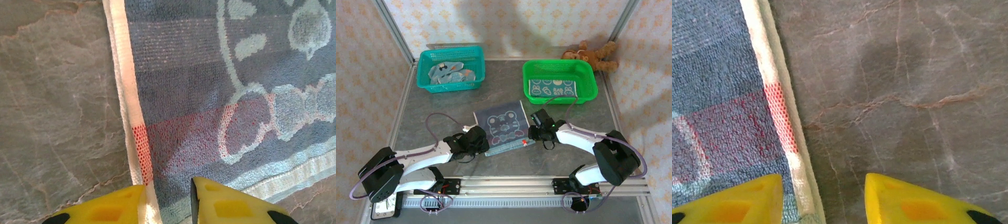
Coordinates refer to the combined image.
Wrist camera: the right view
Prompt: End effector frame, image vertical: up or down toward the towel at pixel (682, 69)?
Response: up

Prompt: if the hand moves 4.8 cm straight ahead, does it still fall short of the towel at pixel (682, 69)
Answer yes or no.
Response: no

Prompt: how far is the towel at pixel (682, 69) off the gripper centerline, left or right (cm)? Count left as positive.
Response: 6.2

